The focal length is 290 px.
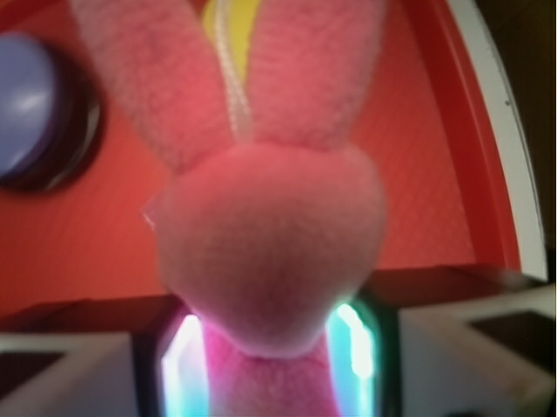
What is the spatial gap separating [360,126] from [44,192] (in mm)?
177

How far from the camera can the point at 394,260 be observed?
0.16 m

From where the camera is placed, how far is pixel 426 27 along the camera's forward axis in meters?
0.14

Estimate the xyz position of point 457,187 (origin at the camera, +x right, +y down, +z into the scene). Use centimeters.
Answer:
(10.9, -1.4, 15.7)

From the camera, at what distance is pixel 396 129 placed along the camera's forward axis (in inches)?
6.07

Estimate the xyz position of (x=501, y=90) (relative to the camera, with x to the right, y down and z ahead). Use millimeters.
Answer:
(146, -75, 162)

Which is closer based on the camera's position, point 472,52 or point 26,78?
point 26,78

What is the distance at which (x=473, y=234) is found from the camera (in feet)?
0.52

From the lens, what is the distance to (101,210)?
0.15 meters

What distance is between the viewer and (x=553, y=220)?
168mm

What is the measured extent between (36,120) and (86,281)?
8.7 cm

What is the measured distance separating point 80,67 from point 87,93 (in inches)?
0.71

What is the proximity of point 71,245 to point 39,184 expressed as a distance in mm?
36

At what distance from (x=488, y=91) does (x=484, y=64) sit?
0.02 meters

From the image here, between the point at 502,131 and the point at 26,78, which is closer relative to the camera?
the point at 26,78

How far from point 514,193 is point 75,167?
254 millimetres

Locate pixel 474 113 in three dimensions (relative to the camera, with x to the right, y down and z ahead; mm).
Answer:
(109, -51, 140)

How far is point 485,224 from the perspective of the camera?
151 mm

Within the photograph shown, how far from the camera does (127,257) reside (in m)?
0.15

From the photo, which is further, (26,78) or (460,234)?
(460,234)

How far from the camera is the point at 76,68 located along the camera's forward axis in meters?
0.14
